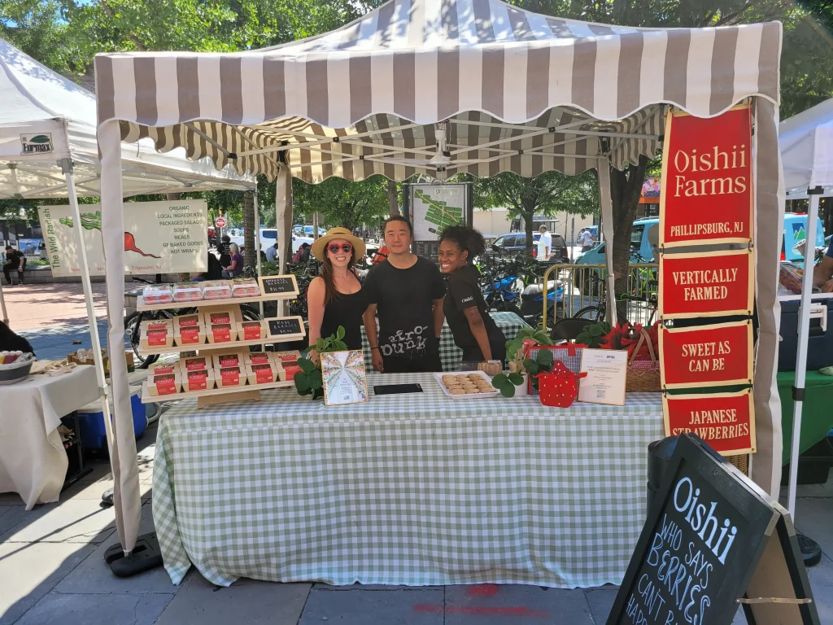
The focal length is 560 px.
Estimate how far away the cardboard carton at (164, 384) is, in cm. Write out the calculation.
Edges: (147, 387), (181, 383)
True size ≈ 18.2 cm
Size in the image = √((181 − 147)² + (387 − 383)²) = 34 px
Depth = focal length × true size ÷ size in the image = 560 × 18.2 ÷ 34 = 299.8 cm
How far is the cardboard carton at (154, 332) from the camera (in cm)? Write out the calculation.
Edges: (140, 334), (173, 334)
True size ≈ 17.8 cm
Size in the image = 173 − 140 = 33 px
Depth = focal length × true size ÷ size in the image = 560 × 17.8 ÷ 33 = 302.1 cm
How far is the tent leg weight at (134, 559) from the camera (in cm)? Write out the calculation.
Edges: (105, 562), (159, 544)
True size ≈ 33.3 cm
Size in the image = √((159 − 105)² + (562 − 544)²) = 57 px
Depth = focal length × true size ÷ size in the image = 560 × 33.3 ÷ 57 = 327.2 cm
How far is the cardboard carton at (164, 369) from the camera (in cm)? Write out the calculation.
Edges: (148, 370), (180, 367)
True size ≈ 17.4 cm
Size in the image = √((180 − 148)² + (370 − 367)²) = 32 px
Depth = focal length × true size ÷ size in the image = 560 × 17.4 ÷ 32 = 304.5 cm
